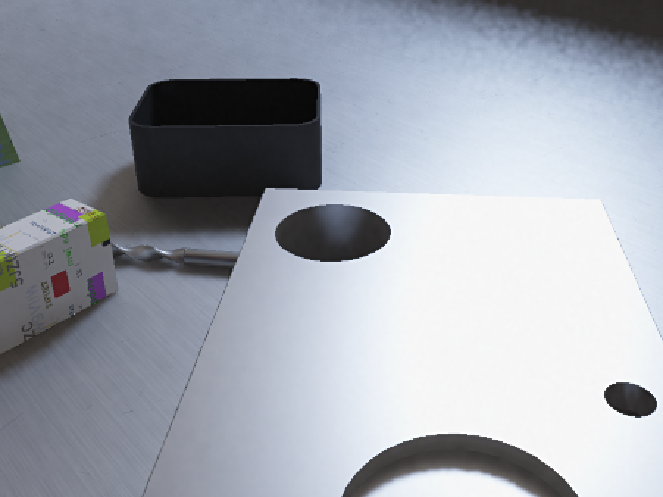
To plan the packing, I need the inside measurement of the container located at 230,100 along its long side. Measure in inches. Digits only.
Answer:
4
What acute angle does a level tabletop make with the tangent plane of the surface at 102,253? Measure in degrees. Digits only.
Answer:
90
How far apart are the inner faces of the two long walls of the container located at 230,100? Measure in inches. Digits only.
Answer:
3
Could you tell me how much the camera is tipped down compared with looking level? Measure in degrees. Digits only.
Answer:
31
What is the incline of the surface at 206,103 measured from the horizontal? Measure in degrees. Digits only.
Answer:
90
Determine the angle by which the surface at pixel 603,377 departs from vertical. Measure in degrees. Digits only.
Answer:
89
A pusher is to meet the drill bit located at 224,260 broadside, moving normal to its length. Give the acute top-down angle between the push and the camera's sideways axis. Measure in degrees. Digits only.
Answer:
78
